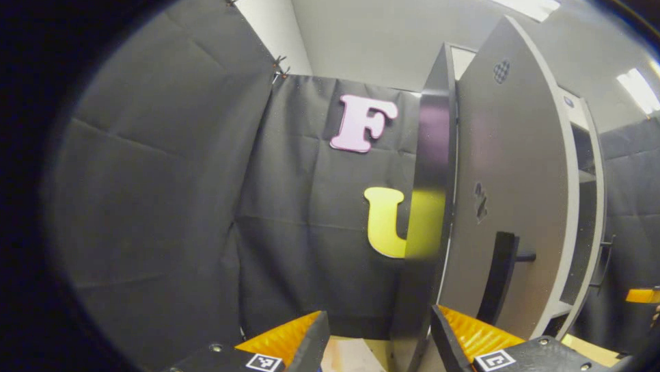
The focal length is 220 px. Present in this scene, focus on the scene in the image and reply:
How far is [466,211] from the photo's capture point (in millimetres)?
300

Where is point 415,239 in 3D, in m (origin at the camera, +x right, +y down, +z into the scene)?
(0.226, 0.164, 0.537)

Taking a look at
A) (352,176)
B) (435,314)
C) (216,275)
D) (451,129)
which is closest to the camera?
(435,314)

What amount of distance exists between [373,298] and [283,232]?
45.7cm

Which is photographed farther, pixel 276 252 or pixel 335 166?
pixel 335 166

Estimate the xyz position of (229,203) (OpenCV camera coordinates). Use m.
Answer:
(-0.371, 0.064, 0.738)

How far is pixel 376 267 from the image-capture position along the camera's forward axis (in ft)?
2.547

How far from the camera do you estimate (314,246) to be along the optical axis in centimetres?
79.9

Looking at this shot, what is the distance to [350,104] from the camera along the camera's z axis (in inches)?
39.48

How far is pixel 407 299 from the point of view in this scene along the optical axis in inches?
19.49

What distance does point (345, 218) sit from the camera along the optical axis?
33.14 inches

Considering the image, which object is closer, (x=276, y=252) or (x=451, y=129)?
(x=451, y=129)

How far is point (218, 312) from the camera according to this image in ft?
1.866

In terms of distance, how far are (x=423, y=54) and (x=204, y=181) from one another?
2343 mm

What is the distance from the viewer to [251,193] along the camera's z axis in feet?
2.685

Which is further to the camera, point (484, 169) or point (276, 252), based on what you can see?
point (276, 252)

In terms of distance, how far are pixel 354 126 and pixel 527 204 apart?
2.933 ft

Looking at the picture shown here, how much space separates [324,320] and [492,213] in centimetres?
24.0

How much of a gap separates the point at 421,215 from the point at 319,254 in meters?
0.446

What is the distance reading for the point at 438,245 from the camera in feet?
1.130

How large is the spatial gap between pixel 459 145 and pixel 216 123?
0.734 meters

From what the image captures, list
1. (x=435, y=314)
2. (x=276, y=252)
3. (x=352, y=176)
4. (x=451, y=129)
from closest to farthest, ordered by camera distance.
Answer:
(x=435, y=314) < (x=451, y=129) < (x=276, y=252) < (x=352, y=176)

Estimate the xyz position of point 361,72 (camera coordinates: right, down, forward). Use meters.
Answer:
(0.304, -1.584, 2.320)
